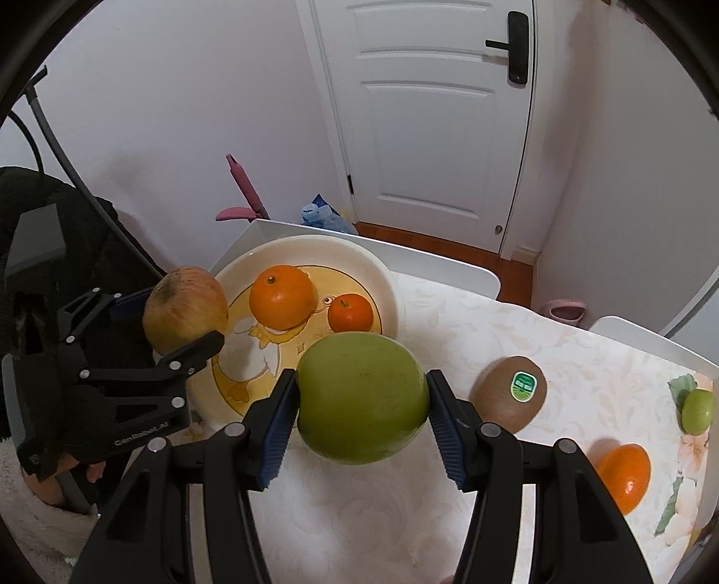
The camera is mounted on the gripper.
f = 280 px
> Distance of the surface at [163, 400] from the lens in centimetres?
Roughly 10.9 cm.
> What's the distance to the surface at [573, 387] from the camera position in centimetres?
Roughly 17.2 cm.
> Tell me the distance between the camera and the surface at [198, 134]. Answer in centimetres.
Roughly 52.7 cm.
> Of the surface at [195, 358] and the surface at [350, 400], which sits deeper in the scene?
The surface at [195, 358].
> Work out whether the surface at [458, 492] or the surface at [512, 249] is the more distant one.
The surface at [512, 249].
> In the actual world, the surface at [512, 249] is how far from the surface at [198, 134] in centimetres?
Roughly 128.3 cm.
